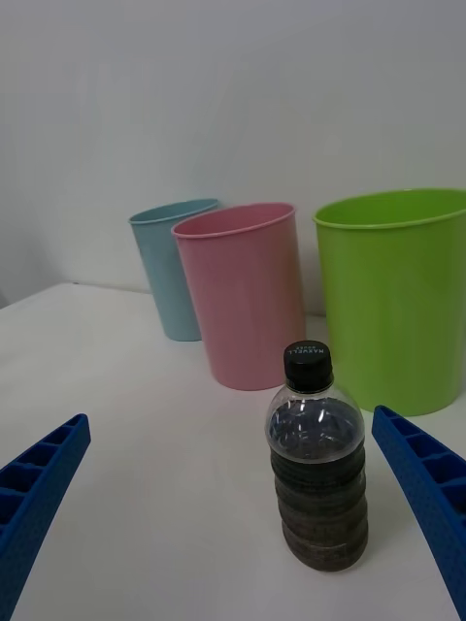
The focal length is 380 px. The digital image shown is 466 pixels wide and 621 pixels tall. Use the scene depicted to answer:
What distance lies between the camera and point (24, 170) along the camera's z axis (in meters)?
1.03

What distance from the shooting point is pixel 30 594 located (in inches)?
12.66

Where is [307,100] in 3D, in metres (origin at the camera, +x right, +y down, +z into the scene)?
(0.111, -0.304, 0.539)

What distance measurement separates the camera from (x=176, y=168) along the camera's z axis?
0.73 m

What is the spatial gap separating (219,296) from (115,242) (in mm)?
567

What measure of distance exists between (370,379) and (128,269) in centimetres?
70.6

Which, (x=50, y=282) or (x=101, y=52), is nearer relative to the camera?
(x=101, y=52)

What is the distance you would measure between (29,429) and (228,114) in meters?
0.57

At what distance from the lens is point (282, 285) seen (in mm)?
481

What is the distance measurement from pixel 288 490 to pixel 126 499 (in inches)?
8.14

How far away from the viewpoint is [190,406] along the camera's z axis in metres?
0.52

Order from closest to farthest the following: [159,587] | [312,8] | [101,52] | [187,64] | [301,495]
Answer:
1. [301,495]
2. [159,587]
3. [312,8]
4. [187,64]
5. [101,52]

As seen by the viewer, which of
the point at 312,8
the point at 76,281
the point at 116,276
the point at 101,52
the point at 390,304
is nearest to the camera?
the point at 390,304

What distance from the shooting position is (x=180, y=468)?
420 mm

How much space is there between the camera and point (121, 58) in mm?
684

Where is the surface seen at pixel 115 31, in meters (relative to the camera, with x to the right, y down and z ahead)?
(-0.201, -0.498, 0.666)

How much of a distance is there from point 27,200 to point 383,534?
1174mm

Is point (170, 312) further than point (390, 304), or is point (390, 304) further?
point (170, 312)

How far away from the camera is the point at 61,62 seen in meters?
0.77

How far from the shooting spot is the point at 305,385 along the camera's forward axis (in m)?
0.24

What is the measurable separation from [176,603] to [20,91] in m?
1.05

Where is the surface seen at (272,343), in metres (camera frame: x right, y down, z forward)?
(0.057, 0.039, 0.503)

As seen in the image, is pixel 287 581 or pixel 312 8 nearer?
pixel 287 581
